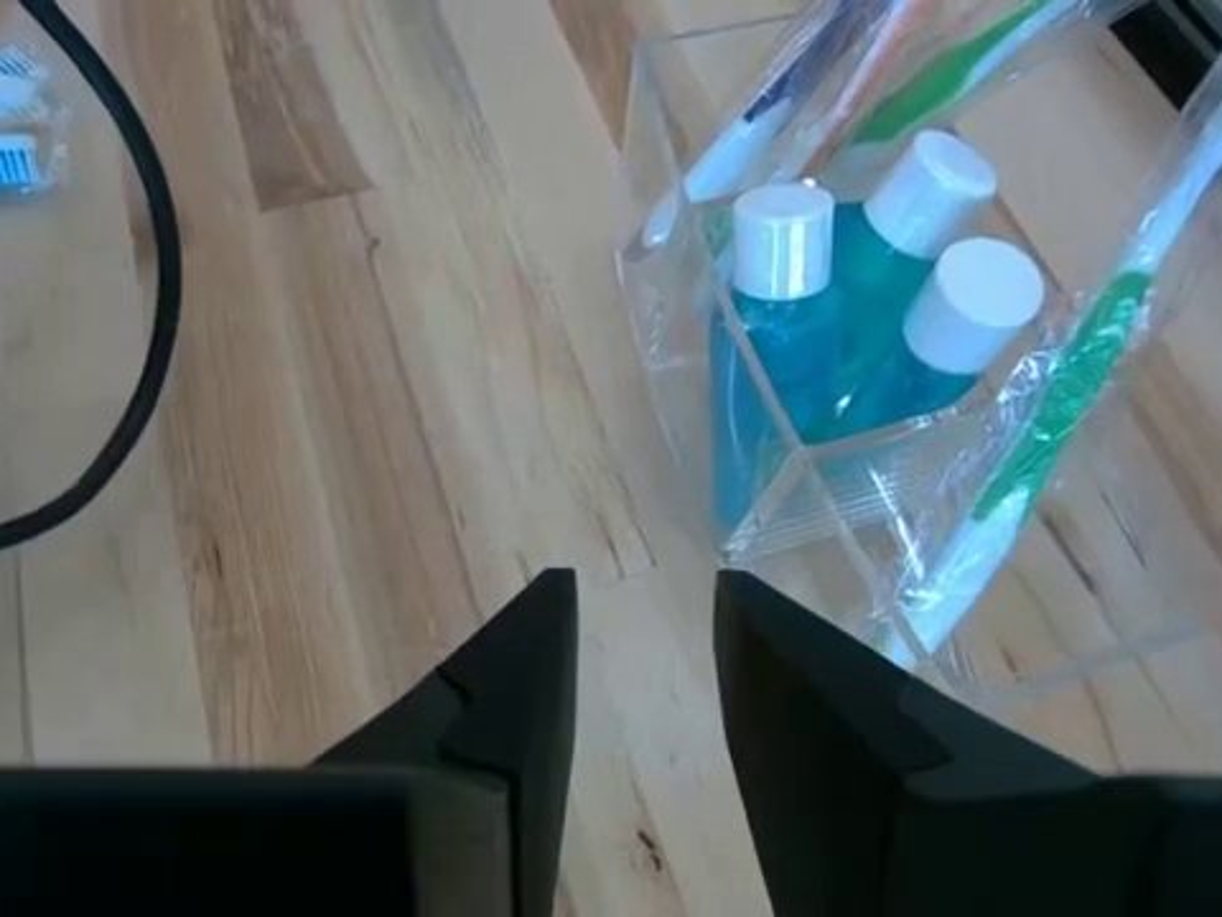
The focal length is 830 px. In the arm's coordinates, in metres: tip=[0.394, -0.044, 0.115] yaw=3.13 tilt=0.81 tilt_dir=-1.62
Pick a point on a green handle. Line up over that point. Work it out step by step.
Green handle: at (1078, 345)
Going straight down, the gripper lands at: (587, 735)
Error right in the image ≈ 0.093 m
Error up in the image ≈ 0.062 m
Image right, in the arm's axes = (cos(yaw), sin(yaw)) = (cos(3.13), sin(3.13)) = (-1.000, 0.012)
Image up, in the arm's axes = (-sin(yaw), cos(yaw)) = (-0.012, -1.000)
Move = error right * image right + error up * image up = 0.093 * (-1.000, 0.012) + 0.062 * (-0.012, -1.000) = (-0.094, -0.061) m
Target = tip + move = (0.394, -0.044) + (-0.094, -0.061) = (0.300, -0.105) m
Distance to move = sqrt((-0.094)^2 + (-0.061)^2) = 0.112 m
Lined up before the move (within 0.02 m)? 0.112 >= 0.02, so no
